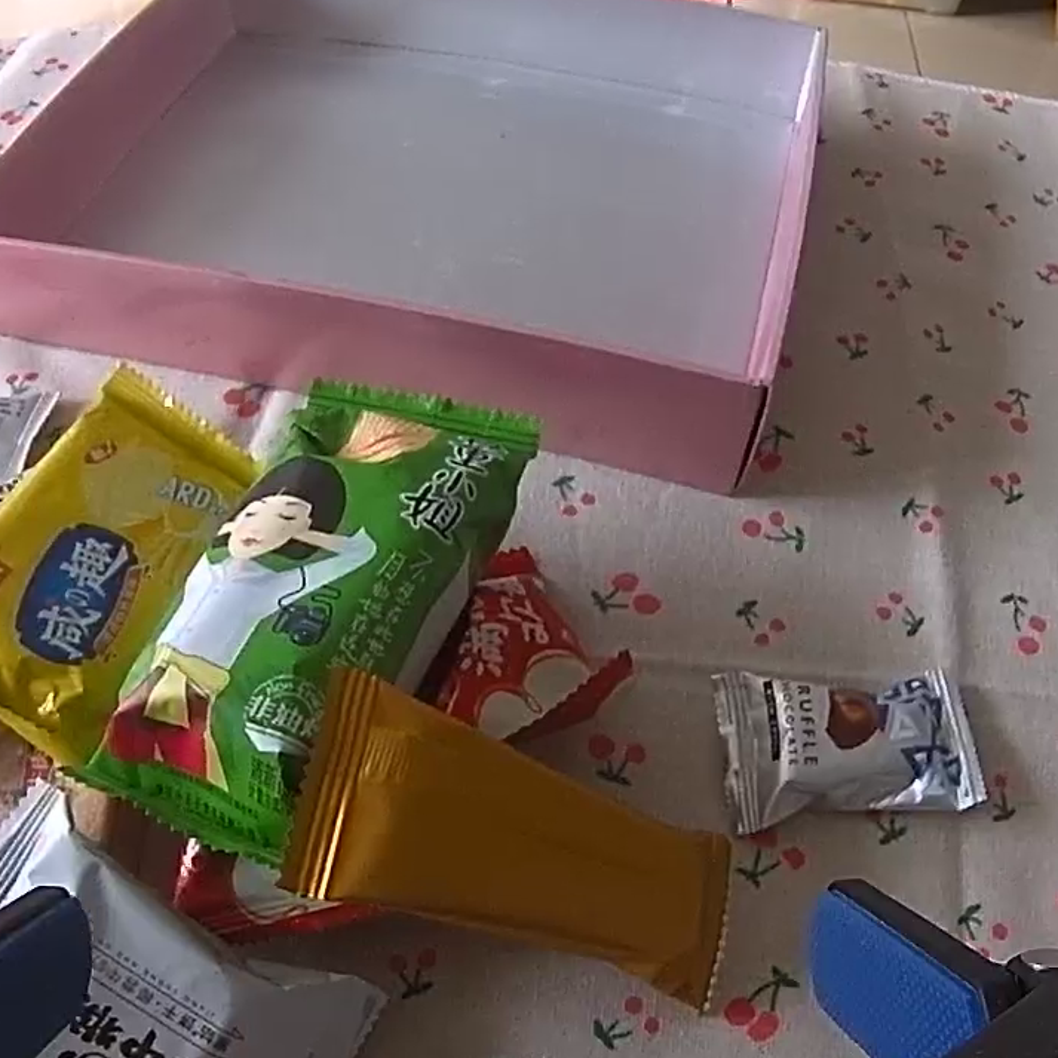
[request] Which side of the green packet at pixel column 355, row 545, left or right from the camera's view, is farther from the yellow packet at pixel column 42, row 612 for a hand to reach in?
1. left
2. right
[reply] 2
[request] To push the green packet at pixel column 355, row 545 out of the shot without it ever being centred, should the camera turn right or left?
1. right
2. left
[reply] 1
